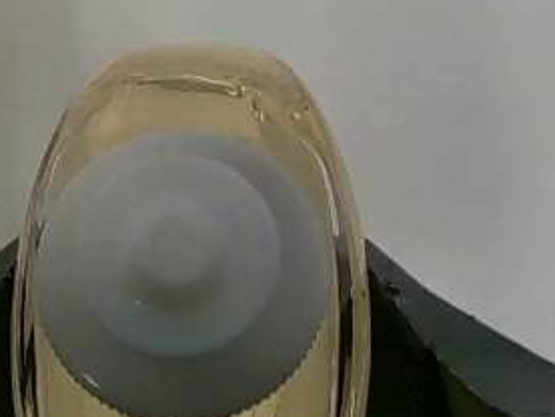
Tell me which of point x=491, y=69 and point x=145, y=367 sits nearer to the lens. Return JSON. Answer: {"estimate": "point x=145, y=367"}
Give me the depth of point x=535, y=387. I need it in cm. Return JSON. Answer: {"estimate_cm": 8.2}
Please report the distance between the lens and point x=141, y=265. I need it in cm. Return JSON. Answer: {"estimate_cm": 9.2}
Work out how far point x=87, y=367 is from the camera's viewpoint. I need it in cm. Return JSON. Answer: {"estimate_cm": 9.1}
What depth does the camera see point x=391, y=371 at, in cm? Return JSON. Answer: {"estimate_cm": 10.6}
How far is it from point x=145, y=367 over to point x=491, y=69, in cm? Return JSON. Answer: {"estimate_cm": 34.5}
depth of point x=5, y=327
I need it in cm. Return JSON. Answer: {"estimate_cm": 10.7}
